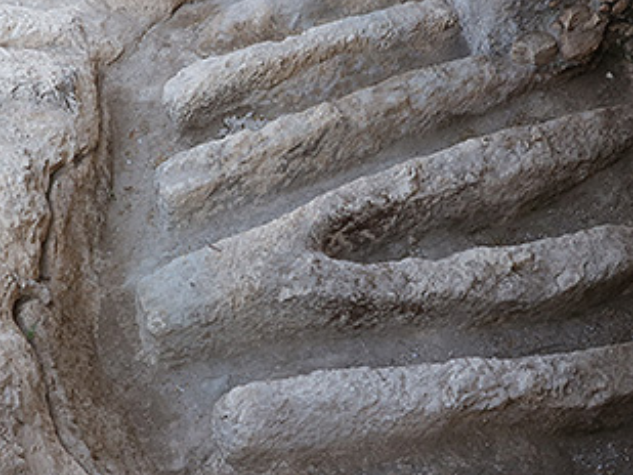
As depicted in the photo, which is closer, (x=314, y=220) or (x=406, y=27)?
(x=314, y=220)

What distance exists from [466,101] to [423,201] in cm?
59

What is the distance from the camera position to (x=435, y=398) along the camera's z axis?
2.91m

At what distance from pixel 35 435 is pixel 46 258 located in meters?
0.82

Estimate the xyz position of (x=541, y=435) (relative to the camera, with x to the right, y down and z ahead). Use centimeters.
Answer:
(75, 66, 306)

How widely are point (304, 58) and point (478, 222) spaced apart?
3.40 feet

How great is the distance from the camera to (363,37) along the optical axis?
13.0 ft

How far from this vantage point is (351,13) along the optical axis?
4224 millimetres

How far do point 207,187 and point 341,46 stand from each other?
881mm

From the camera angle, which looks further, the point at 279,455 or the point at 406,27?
the point at 406,27

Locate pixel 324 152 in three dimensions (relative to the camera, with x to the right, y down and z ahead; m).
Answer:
(0.03, -0.33, 3.65)

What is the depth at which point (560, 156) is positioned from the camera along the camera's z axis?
11.5 ft

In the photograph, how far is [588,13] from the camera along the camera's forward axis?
3.71 m

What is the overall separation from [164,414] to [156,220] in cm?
87

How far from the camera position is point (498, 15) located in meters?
3.84

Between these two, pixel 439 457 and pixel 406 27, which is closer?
pixel 439 457

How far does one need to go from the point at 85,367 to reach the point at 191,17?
6.47 ft

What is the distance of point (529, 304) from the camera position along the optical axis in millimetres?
3233

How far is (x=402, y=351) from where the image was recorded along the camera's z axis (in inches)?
126

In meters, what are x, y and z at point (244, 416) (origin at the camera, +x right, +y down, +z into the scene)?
(-0.23, 0.58, 2.92)

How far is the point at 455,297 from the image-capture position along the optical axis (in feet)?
10.4
